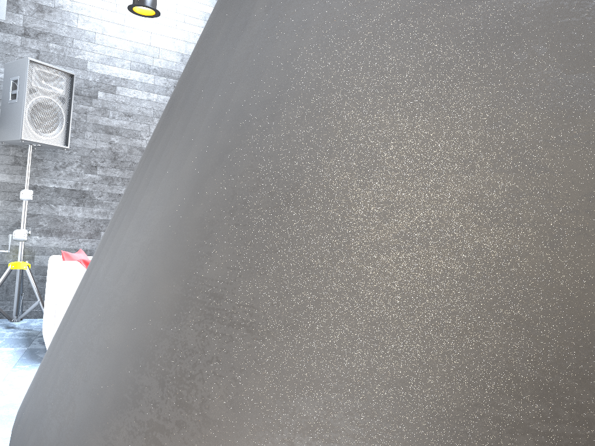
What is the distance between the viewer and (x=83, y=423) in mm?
249

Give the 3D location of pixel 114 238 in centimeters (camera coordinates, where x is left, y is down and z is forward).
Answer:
(12, 1, 34)

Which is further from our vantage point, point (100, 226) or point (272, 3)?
point (100, 226)

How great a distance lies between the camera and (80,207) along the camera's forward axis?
16.7 feet

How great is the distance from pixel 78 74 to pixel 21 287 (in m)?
2.11

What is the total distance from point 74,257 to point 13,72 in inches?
68.4

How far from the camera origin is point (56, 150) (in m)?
4.97

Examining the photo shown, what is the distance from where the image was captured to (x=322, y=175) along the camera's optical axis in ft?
0.68

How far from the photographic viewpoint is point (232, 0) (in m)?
0.36

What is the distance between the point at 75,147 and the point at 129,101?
723 mm

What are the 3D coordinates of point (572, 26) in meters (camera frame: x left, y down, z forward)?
(-0.09, -0.07, 0.17)

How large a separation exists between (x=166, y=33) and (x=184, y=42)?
0.67 ft

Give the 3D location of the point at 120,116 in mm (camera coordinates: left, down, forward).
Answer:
(1803, -1076, 5252)

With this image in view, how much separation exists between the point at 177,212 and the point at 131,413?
0.10 metres

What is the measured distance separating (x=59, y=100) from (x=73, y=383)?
188 inches

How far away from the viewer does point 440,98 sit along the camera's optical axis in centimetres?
19

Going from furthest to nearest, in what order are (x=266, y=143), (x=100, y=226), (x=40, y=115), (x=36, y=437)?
(x=100, y=226), (x=40, y=115), (x=36, y=437), (x=266, y=143)

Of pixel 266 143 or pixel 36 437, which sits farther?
pixel 36 437

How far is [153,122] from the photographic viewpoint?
5410 mm

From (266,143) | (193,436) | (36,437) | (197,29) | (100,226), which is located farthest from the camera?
(197,29)

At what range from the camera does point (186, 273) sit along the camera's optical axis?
24 centimetres

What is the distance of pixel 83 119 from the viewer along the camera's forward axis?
5.08 metres

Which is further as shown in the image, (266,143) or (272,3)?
(272,3)
